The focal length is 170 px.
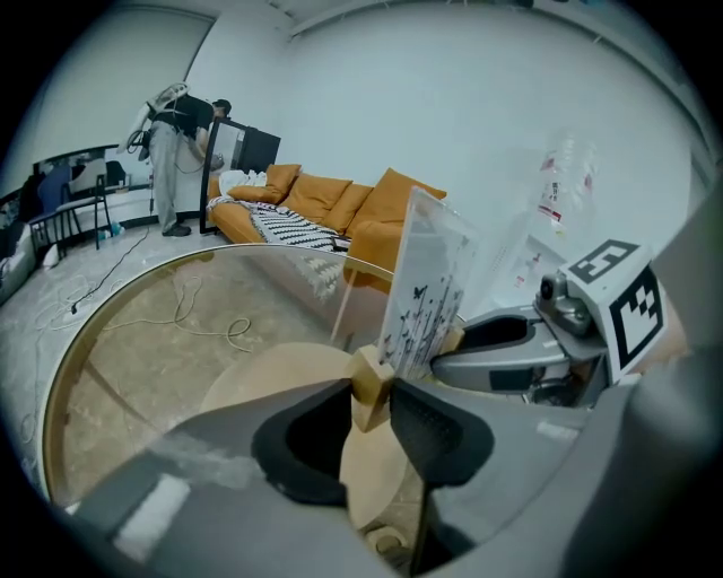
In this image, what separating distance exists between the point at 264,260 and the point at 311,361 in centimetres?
26.5

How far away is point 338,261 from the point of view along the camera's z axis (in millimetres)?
407

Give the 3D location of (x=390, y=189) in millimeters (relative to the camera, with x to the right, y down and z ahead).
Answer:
(135, -548, 827)

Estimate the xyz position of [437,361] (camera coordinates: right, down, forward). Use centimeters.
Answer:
(5.9, 5.7, 12.6)

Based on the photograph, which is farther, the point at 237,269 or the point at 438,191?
the point at 438,191

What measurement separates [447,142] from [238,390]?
129.2cm

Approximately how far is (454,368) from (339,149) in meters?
1.405

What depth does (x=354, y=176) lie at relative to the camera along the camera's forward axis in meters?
1.006

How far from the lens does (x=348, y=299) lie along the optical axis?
47.5 cm

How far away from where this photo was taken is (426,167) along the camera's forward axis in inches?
31.01

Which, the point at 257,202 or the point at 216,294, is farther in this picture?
the point at 257,202

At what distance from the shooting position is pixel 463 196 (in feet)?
2.446

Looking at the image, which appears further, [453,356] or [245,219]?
[245,219]

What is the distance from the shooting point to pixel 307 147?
111.2 cm

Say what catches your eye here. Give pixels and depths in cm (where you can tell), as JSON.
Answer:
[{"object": "person", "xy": [172, 146]}, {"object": "orange sofa", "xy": [340, 204], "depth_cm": 90.3}]

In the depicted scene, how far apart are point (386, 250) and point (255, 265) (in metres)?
0.320

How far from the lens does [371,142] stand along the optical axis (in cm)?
88.2

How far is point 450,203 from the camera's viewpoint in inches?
31.24
